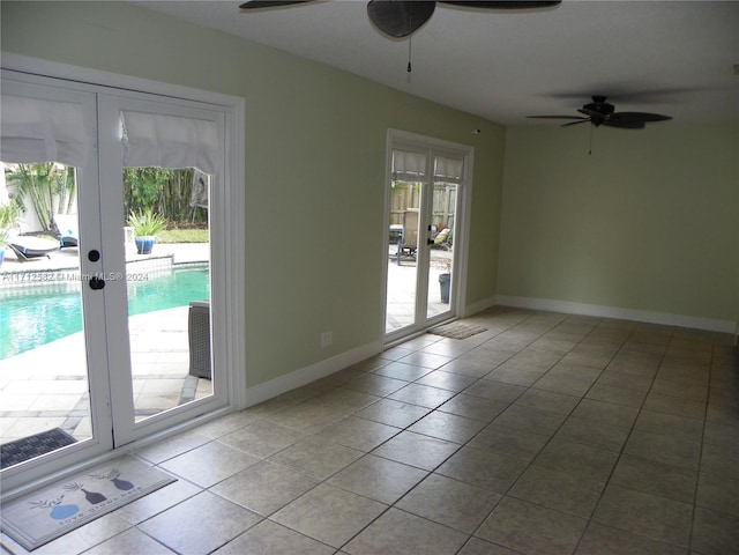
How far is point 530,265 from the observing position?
7.16 metres

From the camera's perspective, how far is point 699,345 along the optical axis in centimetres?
546

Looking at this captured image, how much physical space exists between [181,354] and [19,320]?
3.30 ft

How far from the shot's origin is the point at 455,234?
632 centimetres

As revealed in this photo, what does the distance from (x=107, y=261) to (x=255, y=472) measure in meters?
1.36

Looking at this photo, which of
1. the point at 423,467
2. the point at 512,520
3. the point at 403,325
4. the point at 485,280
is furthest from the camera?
the point at 485,280

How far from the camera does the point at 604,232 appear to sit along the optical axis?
21.7 feet

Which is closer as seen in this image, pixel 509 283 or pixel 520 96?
pixel 520 96

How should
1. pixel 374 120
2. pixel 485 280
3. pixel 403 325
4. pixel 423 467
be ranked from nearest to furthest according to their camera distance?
pixel 423 467 → pixel 374 120 → pixel 403 325 → pixel 485 280

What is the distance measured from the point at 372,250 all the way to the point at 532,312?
3.17m

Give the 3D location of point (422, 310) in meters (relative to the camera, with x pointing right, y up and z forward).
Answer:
(0.58, -0.36, 5.77)

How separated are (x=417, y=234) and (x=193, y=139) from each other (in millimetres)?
2944

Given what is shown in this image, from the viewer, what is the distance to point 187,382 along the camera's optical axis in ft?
11.3

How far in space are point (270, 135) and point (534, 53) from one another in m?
1.83

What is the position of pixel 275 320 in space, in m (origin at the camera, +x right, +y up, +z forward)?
(-0.67, -0.31, 3.74)

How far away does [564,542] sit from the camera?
7.39 ft

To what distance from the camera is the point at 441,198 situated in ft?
19.4

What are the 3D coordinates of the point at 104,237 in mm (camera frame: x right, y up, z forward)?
(-1391, 209, 2746)

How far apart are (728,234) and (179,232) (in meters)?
5.94

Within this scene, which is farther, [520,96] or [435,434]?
[520,96]

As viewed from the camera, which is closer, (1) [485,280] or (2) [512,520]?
(2) [512,520]

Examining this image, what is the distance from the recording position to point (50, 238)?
2609mm

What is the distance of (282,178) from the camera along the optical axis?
3633 mm
